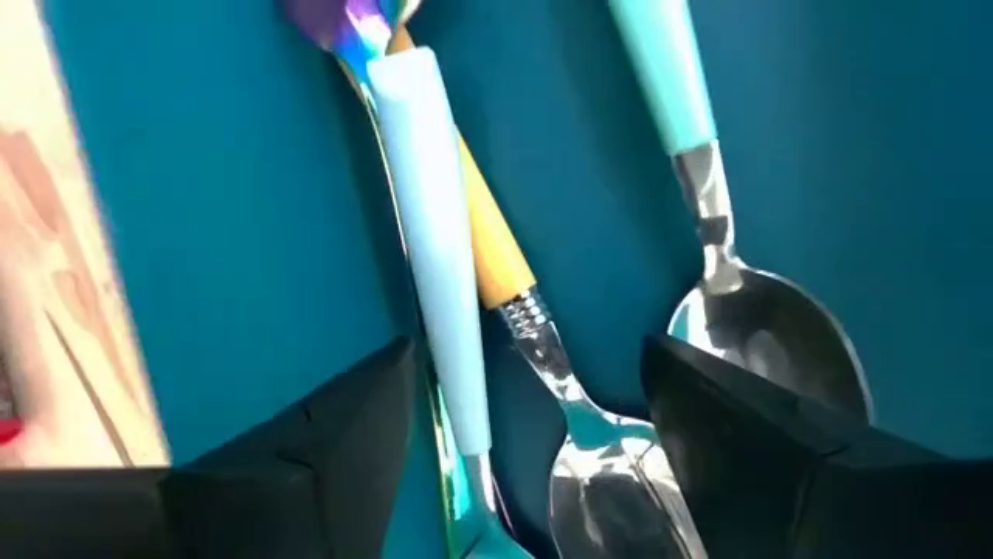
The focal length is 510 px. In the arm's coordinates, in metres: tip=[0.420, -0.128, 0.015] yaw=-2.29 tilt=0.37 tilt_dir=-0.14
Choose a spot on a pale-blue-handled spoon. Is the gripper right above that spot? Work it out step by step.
Pale-blue-handled spoon: pixel (432, 295)
Going straight down, the gripper lands at: (548, 354)
Gap right in the image ≈ -0.024 m
Gap up in the image ≈ 0.015 m
Image right, in the arm's axes = (cos(yaw), sin(yaw)) = (cos(-2.29), sin(-2.29)) = (-0.659, -0.752)
Image up, in the arm's axes = (-sin(yaw), cos(yaw)) = (0.752, -0.659)
Move = gap right × image right + gap up × image up = -0.024 × (-0.659, -0.752) + 0.015 × (0.752, -0.659) = (0.027, 0.008) m
New position = tip + move = (0.420, -0.128) + (0.027, 0.008) = (0.447, -0.120) m
Distance to move = √(0.027² + 0.008²) = 0.028 m
Lined up (within 0.02 m)? 0.028 ≥ 0.02, so no
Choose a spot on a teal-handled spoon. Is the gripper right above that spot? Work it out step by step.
Teal-handled spoon: pixel (702, 171)
Going straight down, the gripper lands at: (548, 354)
Gap right in the image ≈ 0.032 m
Gap up in the image ≈ 0.041 m
Image right, in the arm's axes = (cos(yaw), sin(yaw)) = (cos(-2.29), sin(-2.29)) = (-0.659, -0.752)
Image up, in the arm's axes = (-sin(yaw), cos(yaw)) = (0.752, -0.659)
Move = gap right × image right + gap up × image up = 0.032 × (-0.659, -0.752) + 0.041 × (0.752, -0.659) = (0.010, -0.051) m
New position = tip + move = (0.420, -0.128) + (0.010, -0.051) = (0.430, -0.179) m
Distance to move = √(0.010² + (-0.051)²) = 0.052 m
Lined up (within 0.02 m)? 0.052 ≥ 0.02, so no
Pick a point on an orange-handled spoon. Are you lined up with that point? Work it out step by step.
Orange-handled spoon: pixel (500, 272)
Going straight down, the gripper lands at: (548, 354)
Gap right in the image ≈ -0.011 m
Gap up in the image ≈ 0.020 m
Image right, in the arm's axes = (cos(yaw), sin(yaw)) = (cos(-2.29), sin(-2.29)) = (-0.659, -0.752)
Image up, in the arm's axes = (-sin(yaw), cos(yaw)) = (0.752, -0.659)
Move = gap right × image right + gap up × image up = -0.011 × (-0.659, -0.752) + 0.020 × (0.752, -0.659) = (0.022, -0.005) m
New position = tip + move = (0.420, -0.128) + (0.022, -0.005) = (0.442, -0.133) m
Distance to move = √(0.022² + (-0.005)²) = 0.023 m
Lined up (within 0.02 m)? 0.023 ≥ 0.02, so no
